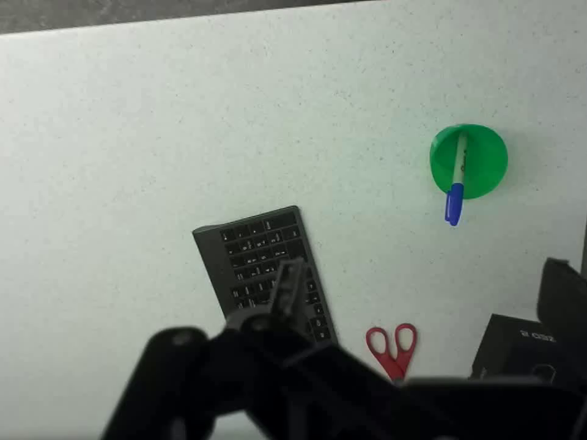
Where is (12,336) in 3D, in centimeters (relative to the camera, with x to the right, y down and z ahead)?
(-40.9, 17.1, 69.8)

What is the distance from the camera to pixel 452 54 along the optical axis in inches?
19.12

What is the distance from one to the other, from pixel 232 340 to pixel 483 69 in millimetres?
479

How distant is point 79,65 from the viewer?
21.34 inches

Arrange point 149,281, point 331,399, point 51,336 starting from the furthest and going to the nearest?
point 51,336 > point 149,281 > point 331,399

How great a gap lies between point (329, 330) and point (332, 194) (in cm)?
20.2

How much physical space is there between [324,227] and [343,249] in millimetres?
39

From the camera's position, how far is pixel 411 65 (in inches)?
19.52

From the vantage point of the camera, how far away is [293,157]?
0.551 metres

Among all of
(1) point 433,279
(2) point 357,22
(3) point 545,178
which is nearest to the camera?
(2) point 357,22

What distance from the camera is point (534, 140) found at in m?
0.506

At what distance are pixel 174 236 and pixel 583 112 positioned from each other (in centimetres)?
52.3

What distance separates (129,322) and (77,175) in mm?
221

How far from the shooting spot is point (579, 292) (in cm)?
12.8

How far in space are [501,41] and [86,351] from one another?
696mm

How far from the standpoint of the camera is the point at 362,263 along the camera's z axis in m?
0.590

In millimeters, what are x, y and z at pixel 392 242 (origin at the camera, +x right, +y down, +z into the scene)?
(130, 30, 575)

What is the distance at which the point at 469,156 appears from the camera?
1.523ft

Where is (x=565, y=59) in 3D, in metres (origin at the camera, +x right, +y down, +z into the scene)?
(0.301, -0.178, 0.471)

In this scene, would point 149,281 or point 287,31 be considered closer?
point 287,31

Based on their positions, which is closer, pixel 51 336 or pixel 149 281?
pixel 149 281

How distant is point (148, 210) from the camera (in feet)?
1.968

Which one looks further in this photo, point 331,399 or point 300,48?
point 300,48
